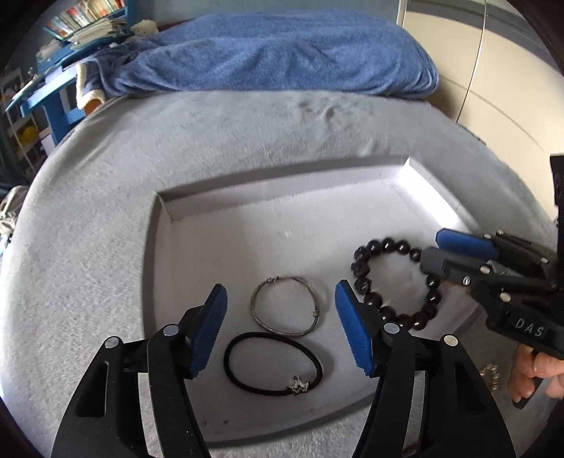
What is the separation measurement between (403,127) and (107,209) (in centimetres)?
58.0

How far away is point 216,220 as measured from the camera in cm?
18.9

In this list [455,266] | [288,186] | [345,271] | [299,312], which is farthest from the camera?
[288,186]

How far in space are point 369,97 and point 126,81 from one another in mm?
790

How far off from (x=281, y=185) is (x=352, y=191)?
81 millimetres

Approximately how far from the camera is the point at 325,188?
8.76 inches

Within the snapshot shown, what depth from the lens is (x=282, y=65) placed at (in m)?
0.537

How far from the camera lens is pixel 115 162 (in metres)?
0.256

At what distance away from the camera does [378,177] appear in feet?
0.777

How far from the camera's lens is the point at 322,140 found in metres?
0.304

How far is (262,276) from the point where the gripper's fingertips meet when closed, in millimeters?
31

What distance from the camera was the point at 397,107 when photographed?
0.536m

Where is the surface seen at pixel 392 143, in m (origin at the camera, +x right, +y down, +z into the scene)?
(0.200, -0.162, 0.334)

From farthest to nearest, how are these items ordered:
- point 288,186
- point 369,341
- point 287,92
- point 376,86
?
1. point 376,86
2. point 287,92
3. point 288,186
4. point 369,341

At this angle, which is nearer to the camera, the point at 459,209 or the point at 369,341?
the point at 369,341

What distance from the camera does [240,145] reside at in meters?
0.279

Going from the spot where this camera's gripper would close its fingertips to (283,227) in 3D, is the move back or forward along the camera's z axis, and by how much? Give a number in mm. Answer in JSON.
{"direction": "forward", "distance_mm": 59}

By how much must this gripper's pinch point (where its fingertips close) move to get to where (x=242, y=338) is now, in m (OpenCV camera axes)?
(-0.025, 0.032, -0.005)

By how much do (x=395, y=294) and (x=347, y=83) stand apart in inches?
28.07

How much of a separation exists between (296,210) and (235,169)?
0.095 metres

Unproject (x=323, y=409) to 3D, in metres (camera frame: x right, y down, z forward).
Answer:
(0.025, 0.108, 0.098)

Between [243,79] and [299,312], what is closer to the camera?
[299,312]

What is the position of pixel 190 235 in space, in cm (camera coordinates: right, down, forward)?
(-7.9, 0.3, 17.6)

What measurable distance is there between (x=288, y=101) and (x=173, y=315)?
481mm

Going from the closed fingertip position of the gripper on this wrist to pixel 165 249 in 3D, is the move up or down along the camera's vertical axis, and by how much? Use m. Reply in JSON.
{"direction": "up", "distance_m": 0.021}

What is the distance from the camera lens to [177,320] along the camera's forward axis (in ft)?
0.421

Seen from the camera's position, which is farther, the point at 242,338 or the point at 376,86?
the point at 376,86
